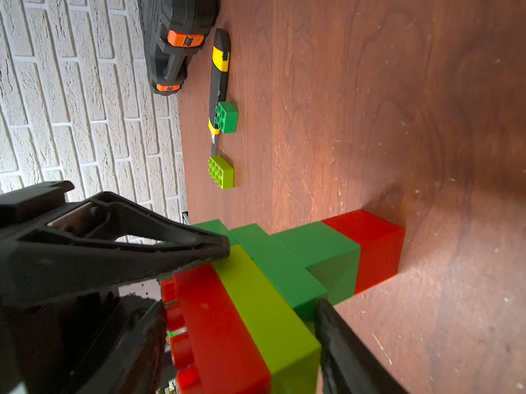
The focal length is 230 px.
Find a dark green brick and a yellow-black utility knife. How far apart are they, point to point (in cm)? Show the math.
Dark green brick: at (227, 117), depth ≈ 31.6 cm
Yellow-black utility knife: at (219, 74), depth ≈ 32.4 cm
Gap in the image plane ≈ 5.8 cm
Depth gap = 32.4 - 31.6 = 0.8 cm
Straight-line distance = √(gap in the image plane² + depth gap²) = √(5.8² + 0.8²) = 5.9 cm
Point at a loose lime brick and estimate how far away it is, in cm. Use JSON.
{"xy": [222, 172], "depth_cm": 36.3}
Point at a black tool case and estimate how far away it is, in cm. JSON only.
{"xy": [177, 25], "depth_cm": 33.0}
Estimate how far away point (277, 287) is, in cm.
9.7
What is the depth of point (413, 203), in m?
0.131
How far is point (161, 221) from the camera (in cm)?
14.0
